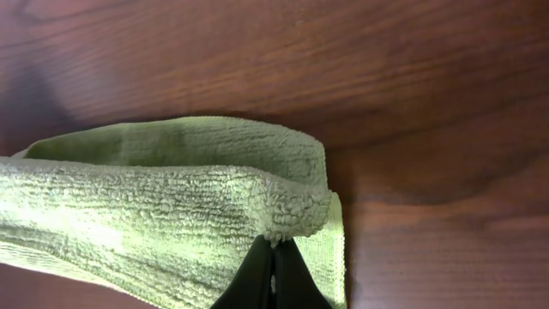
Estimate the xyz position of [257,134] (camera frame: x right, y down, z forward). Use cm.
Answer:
(-0.8, -1.1, 16.5)

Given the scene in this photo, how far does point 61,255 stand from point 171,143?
0.104 meters

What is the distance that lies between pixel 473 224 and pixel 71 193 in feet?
0.719

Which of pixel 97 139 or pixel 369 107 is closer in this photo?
pixel 369 107

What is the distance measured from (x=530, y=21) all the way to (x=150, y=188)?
8.26 inches

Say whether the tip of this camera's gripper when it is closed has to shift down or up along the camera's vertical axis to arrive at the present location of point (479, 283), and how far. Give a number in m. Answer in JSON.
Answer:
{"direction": "down", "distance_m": 0.028}

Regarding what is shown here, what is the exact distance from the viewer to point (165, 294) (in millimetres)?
165

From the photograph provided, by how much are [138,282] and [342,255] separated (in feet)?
0.416

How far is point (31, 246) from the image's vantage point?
189 millimetres

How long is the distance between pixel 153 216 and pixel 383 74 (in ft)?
0.490

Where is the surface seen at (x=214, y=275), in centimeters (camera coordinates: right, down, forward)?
(-3.2, 6.8, 15.5)

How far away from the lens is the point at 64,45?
25.8cm

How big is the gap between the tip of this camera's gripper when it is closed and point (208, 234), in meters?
0.062

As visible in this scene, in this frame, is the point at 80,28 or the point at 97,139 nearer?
the point at 97,139

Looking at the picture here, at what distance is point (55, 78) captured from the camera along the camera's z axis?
10.20 inches

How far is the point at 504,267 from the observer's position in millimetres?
129

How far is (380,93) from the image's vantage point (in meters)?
0.155

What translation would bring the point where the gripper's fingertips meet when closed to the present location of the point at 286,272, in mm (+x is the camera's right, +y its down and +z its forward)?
(4, -6, -28)

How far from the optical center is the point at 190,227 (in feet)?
0.490

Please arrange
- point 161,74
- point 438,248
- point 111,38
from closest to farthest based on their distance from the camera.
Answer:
point 438,248 < point 161,74 < point 111,38

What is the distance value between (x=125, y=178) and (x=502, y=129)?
199mm

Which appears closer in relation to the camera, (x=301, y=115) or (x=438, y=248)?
(x=438, y=248)

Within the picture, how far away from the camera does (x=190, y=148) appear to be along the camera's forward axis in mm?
185

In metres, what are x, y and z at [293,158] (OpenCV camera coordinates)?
(0.012, 0.003, 0.155)

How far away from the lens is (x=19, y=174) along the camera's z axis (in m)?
0.173

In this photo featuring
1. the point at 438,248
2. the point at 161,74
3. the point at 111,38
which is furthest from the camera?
the point at 111,38

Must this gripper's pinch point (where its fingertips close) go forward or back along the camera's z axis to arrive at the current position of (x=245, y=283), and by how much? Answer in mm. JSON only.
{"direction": "back", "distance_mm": 34}
